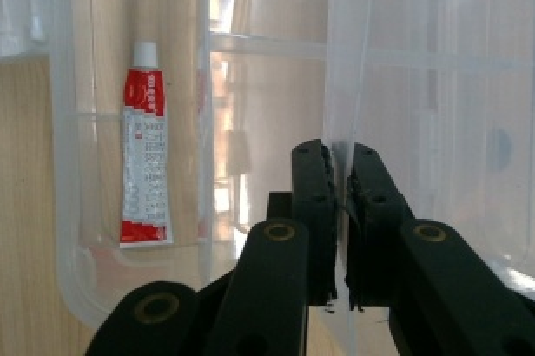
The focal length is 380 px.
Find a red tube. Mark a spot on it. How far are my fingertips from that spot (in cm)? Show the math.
Where the fingertips would meet: pixel (328, 169), depth ≈ 11.2 cm
Red tube: pixel (143, 148), depth ≈ 24.4 cm
Forward = object depth - fingertip depth = 24.4 - 11.2 = 13.2 cm
Right of the fingertips ≈ -10.9 cm
Down from the fingertips ≈ -0.6 cm
Total distance = √(forward² + right² + down²) = √(13.2² + (-10.9)² + (-0.6)²) = 17.1 cm
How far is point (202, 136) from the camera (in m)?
0.273
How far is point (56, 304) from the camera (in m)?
0.243
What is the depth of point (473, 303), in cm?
5.3
